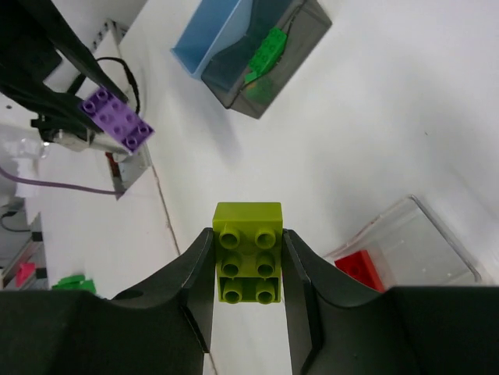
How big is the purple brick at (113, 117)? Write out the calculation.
Real size ≈ 6.1 cm
Edges: (90, 96), (142, 142)
Size in pixels = √((142 − 90)² + (142 − 96)²) = 69 px
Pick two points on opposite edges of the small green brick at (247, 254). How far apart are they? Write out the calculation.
Real size ≈ 4.9 cm
Edges: (247, 202), (247, 301)
Size in pixels = 301 − 202 = 99 px
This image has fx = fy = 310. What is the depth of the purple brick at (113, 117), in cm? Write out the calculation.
Distance = focal length × real size / size in pixels = 310 × 6.1 / 69 = 27.4 cm
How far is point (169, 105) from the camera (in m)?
0.559
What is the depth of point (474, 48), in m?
0.283
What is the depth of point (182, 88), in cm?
53.9
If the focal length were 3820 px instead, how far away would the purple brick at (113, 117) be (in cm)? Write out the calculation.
Distance = focal length × real size / size in pixels = 3820 × 6.1 / 69 = 337.7 cm
